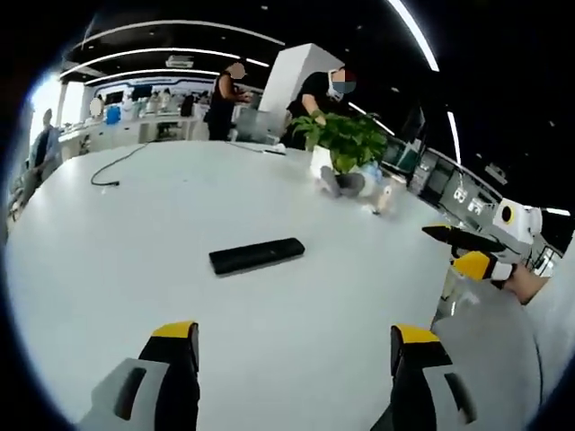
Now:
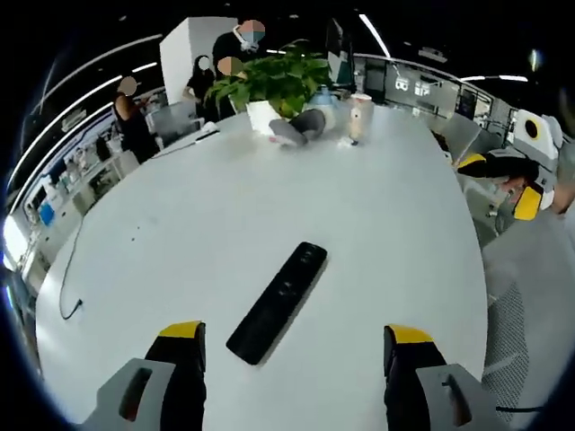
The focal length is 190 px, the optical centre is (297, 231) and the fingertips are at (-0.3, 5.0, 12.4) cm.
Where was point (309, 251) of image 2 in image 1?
[294, 243]
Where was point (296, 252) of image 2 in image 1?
[286, 240]
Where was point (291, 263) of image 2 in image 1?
[279, 242]
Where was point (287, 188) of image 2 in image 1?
[307, 213]
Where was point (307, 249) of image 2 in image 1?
[294, 242]
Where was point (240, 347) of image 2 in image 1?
[219, 262]
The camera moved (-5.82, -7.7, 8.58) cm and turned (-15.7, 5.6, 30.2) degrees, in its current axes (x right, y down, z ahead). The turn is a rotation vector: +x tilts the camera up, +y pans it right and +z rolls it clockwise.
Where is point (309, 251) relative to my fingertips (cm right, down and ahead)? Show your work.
Match in image 1: (294, 243)
Lens distortion: small
Without the rotation = (294, 243) rotated by (15.7, -5.6, -30.2) degrees = (269, 197)
Parallax in y = 197 - 251 = -54 px
Pixels from centre = 197 - 231 = -34 px
Depth = (focal length * move down - pixels from centre * move ahead) / parallax = (190 * (-7.7) - (-34) * 8.58) / (-54) = (-1463 - (-291.72)) / (-54) = -1171.28 / (-54) = 21.7 cm
Right of the camera = (x - centre x) * depth / focal length = (309 - 297) * 21.7 / 190 = 1.4 cm
Down from the camera = (y - centre y) * depth / focal length = (251 - 231) * 21.7 / 190 = 2.3 cm
Offset = (right, down, depth) - fingertips = (1.4, 2.3, 21.7) - (-0.3, 5.0, 12.4) = (1.7, -2.7, 9.3) cm
Between the fingers? no
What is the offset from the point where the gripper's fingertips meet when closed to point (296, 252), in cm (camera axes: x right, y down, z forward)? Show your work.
Match in image 1: (286, 240)
Lens distortion: small
Without the rotation = (286, 240) rotated by (15.7, -5.6, -30.2) degrees = (260, 199)
Parallax in y = 199 - 252 = -53 px
Pixels from centre = 199 - 231 = -32 px
Depth = (focal length * move down - pixels from centre * move ahead) / parallax = (190 * (-7.7) - (-32) * 8.58) / (-53) = (-1463 - (-274.56)) / (-53) = -1188.44 / (-53) = 22.4 cm
Right of the camera = (x - centre x) * depth / focal length = (296 - 297) * 22.4 / 190 = -0.1 cm
Down from the camera = (y - centre y) * depth / focal length = (252 - 231) * 22.4 / 190 = 2.5 cm
Offset = (right, down, depth) - fingertips = (-0.1, 2.5, 22.4) - (-0.3, 5.0, 12.4) = (0.2, -2.5, 10.0) cm
Between the fingers? no
